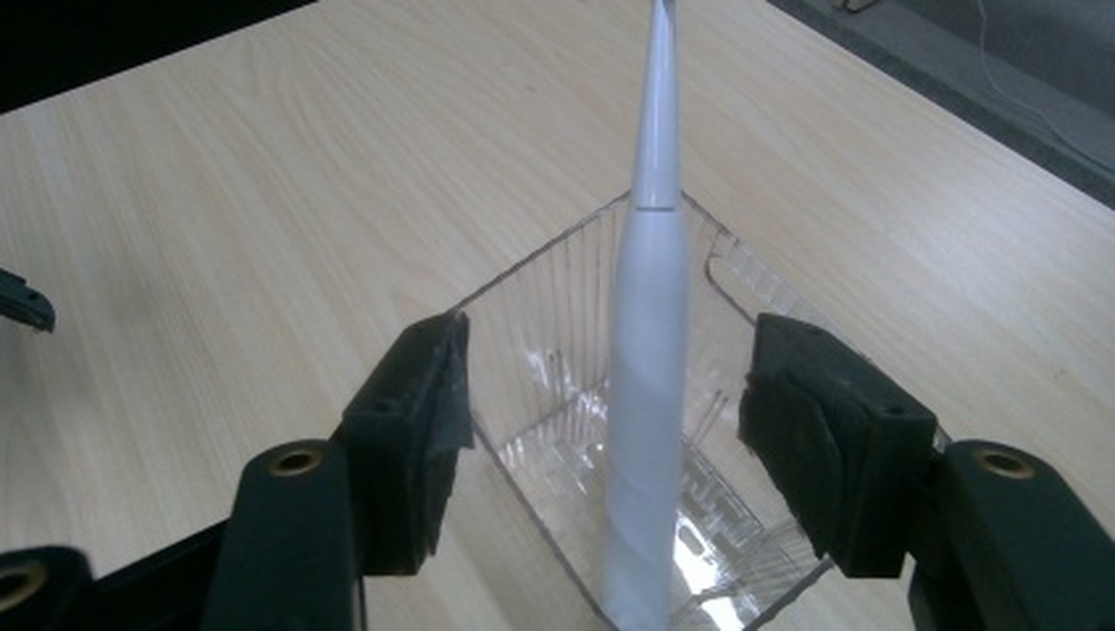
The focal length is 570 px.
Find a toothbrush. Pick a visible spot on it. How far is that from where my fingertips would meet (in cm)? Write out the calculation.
Where the fingertips would meet: pixel (601, 348), depth ≈ 11.2 cm
Toothbrush: pixel (645, 395), depth ≈ 16.4 cm
Forward = object depth − fingertip depth = 16.4 − 11.2 = 5.2 cm
Right of the fingertips ≈ 1.7 cm
Down from the fingertips ≈ 1.7 cm
Straight-line distance = √(forward² + right² + down²) = √(5.2² + 1.7² + 1.7²) = 5.7 cm
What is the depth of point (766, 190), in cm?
33.2
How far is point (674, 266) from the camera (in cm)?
16.5
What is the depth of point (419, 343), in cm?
8.8
